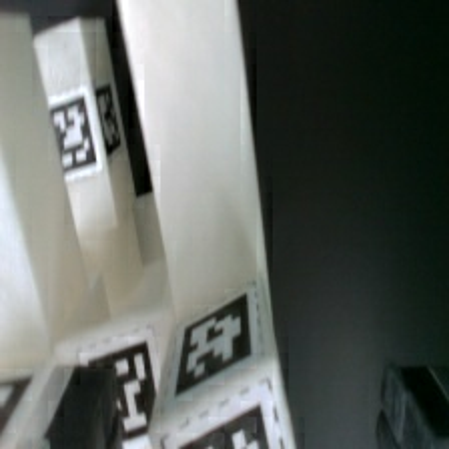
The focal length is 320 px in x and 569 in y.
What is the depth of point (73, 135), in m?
0.17
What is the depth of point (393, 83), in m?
0.19
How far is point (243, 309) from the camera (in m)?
0.10
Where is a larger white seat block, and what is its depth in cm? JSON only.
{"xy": [185, 59], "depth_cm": 9.5}
